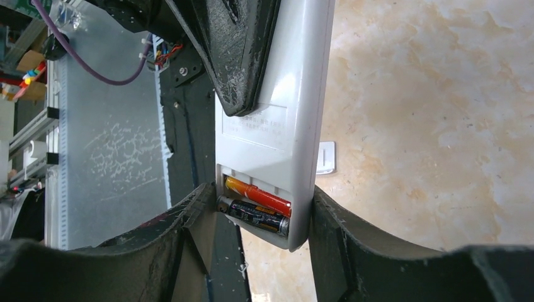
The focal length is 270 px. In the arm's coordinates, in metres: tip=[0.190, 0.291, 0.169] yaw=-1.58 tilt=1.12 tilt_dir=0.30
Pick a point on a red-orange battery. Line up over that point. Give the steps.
Red-orange battery: pixel (267, 199)
Going straight down, the gripper lands at: (259, 190)
Gap right in the image ≈ 0.016 m
Gap up in the image ≈ -0.005 m
Image right, in the arm's axes = (cos(yaw), sin(yaw)) = (cos(-1.58), sin(-1.58)) = (-0.009, -1.000)
Image up, in the arm's axes = (-sin(yaw), cos(yaw)) = (1.000, -0.009)
Move = gap right × image right + gap up × image up = 0.016 × (-0.009, -1.000) + (-0.005) × (1.000, -0.009) = (-0.005, -0.016) m
New position = tip + move = (0.190, 0.291) + (-0.005, -0.016) = (0.185, 0.275) m
Length of the move = √((-0.005)² + (-0.016)²) = 0.017 m
Lined up before the move (within 0.02 m)? 0.017 < 0.02, so yes
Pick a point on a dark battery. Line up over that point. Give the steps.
Dark battery: pixel (255, 216)
Going straight down, the gripper lands at: (259, 190)
Gap right in the image ≈ 0.007 m
Gap up in the image ≈ -0.013 m
Image right, in the arm's axes = (cos(yaw), sin(yaw)) = (cos(-1.58), sin(-1.58)) = (-0.009, -1.000)
Image up, in the arm's axes = (-sin(yaw), cos(yaw)) = (1.000, -0.009)
Move = gap right × image right + gap up × image up = 0.007 × (-0.009, -1.000) + (-0.013) × (1.000, -0.009) = (-0.013, -0.007) m
New position = tip + move = (0.190, 0.291) + (-0.013, -0.007) = (0.177, 0.284) m
Length of the move = √((-0.013)² + (-0.007)²) = 0.015 m
Lined up before the move (within 0.02 m)? 0.015 < 0.02, so yes
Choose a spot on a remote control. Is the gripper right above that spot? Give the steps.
Remote control: pixel (283, 119)
Going straight down, the gripper lands at: (259, 190)
Gap right in the image ≈ 0.033 m
Gap up in the image ≈ 0.026 m
Image right, in the arm's axes = (cos(yaw), sin(yaw)) = (cos(-1.58), sin(-1.58)) = (-0.009, -1.000)
Image up, in the arm's axes = (-sin(yaw), cos(yaw)) = (1.000, -0.009)
Move = gap right × image right + gap up × image up = 0.033 × (-0.009, -1.000) + 0.026 × (1.000, -0.009) = (0.026, -0.033) m
New position = tip + move = (0.190, 0.291) + (0.026, -0.033) = (0.216, 0.258) m
Length of the move = √(0.026² + (-0.033)²) = 0.042 m
Lined up (within 0.02 m)? 0.042 ≥ 0.02, so no
